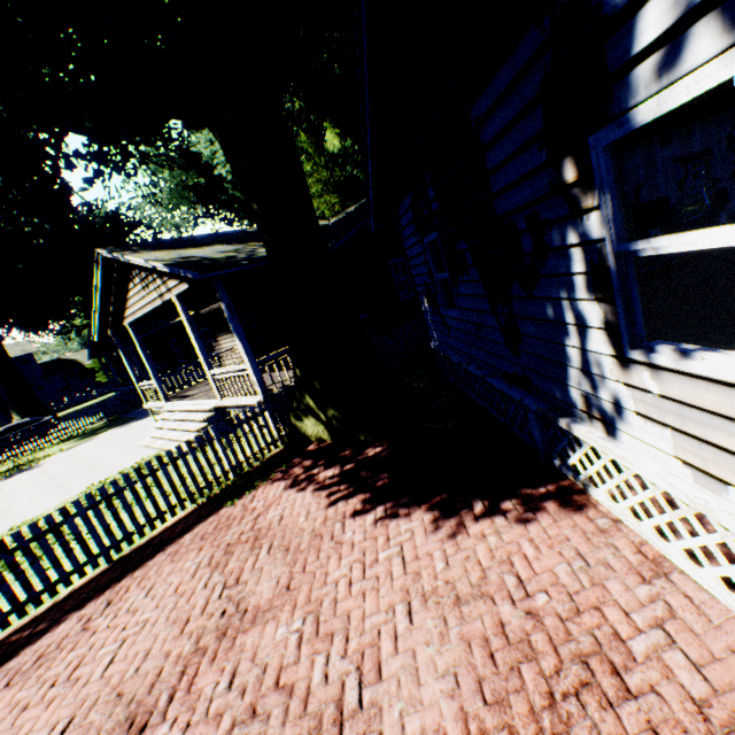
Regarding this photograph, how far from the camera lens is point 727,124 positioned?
9.18 meters

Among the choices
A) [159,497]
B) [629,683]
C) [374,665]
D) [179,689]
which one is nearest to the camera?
[629,683]

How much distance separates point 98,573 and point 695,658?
25.6 feet

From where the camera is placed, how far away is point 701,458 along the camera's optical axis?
2.48m

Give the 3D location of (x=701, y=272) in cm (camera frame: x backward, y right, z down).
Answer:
(-810, 735, -209)

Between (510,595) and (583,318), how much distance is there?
2616mm

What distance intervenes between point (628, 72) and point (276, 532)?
6192mm

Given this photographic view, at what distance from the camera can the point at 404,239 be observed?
9109 mm

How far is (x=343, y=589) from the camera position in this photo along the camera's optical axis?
4.12m

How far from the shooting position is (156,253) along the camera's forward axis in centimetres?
1062

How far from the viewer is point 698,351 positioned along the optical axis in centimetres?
230

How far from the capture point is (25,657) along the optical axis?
4746mm

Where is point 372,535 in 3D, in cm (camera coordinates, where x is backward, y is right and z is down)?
(-483, 7, 221)

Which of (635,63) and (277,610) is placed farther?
(277,610)

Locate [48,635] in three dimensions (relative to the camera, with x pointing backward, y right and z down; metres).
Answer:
(-5.02, -4.35, 3.66)

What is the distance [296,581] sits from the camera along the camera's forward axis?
4.48m

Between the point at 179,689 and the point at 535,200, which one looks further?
the point at 179,689

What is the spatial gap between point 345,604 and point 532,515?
2333mm

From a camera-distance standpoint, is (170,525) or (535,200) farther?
(170,525)

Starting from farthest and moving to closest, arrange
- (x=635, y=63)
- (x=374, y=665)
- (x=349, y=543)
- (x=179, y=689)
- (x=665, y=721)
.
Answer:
(x=349, y=543), (x=179, y=689), (x=374, y=665), (x=665, y=721), (x=635, y=63)

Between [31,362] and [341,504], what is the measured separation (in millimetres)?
59365

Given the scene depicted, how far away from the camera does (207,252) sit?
1060cm

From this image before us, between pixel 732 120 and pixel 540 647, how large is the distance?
13.0m
